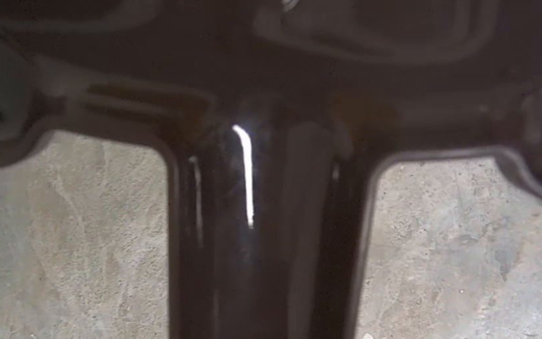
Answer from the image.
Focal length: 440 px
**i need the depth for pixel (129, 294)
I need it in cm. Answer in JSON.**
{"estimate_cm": 33.2}

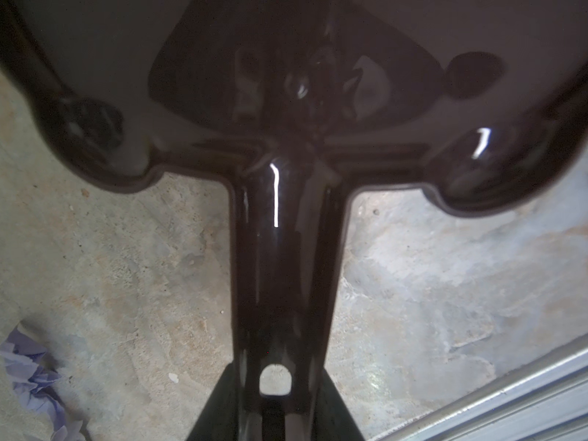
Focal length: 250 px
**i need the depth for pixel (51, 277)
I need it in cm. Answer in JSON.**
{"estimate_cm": 12.3}

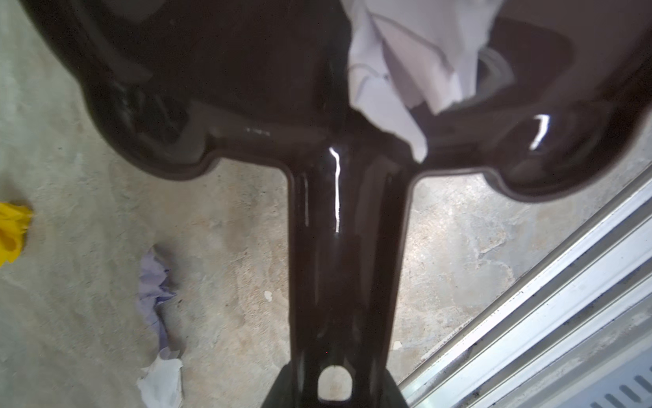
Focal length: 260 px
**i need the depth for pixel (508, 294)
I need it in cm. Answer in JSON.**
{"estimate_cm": 18.1}

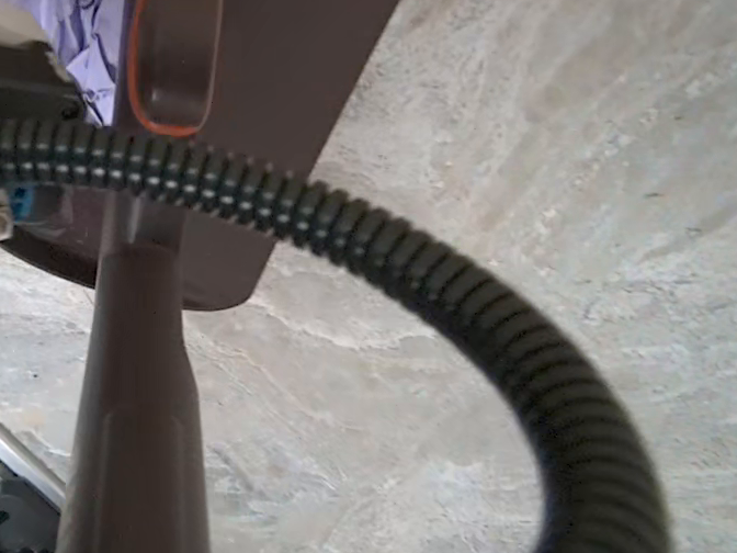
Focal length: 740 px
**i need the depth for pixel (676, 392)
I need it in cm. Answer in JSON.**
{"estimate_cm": 38.0}

